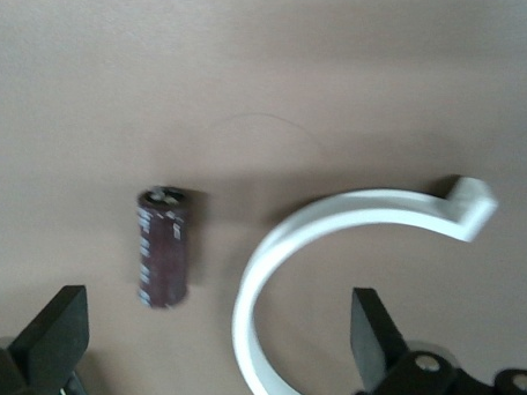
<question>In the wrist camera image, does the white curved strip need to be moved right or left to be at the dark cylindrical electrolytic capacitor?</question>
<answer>Left.</answer>
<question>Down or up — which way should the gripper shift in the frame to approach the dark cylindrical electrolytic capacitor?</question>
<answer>Up.</answer>
